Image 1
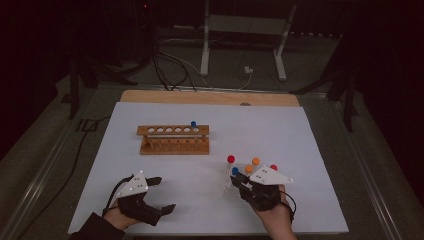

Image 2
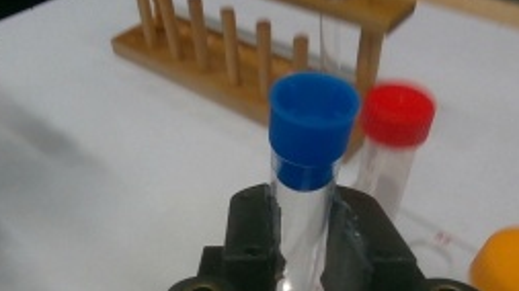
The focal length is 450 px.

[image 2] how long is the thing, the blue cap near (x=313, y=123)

It measures roughly 0.8 inches.

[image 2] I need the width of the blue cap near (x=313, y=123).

roughly 0.5 inches

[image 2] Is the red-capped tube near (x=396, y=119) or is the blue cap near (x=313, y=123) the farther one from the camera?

Farther: the red-capped tube

